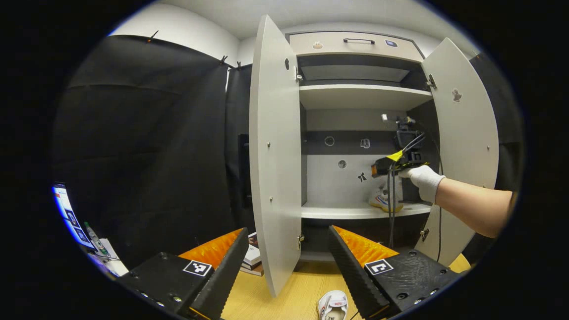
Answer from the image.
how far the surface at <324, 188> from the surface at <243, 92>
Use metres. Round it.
A straight line from the surface at <324, 188> to the surface at <243, 92> would be 0.89 m long.
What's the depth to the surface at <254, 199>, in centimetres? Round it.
Relative to the camera, the surface at <254, 199> sits at a depth of 22 cm.
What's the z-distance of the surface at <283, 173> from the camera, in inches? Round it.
The distance from the camera to the surface at <283, 173> is 12 in.
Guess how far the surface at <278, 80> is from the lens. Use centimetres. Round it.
The surface at <278, 80> is at a depth of 28 cm.
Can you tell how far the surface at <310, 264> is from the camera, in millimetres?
Measured from the camera, the surface at <310, 264> is 521 mm away.
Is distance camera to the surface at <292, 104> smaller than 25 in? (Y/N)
Y
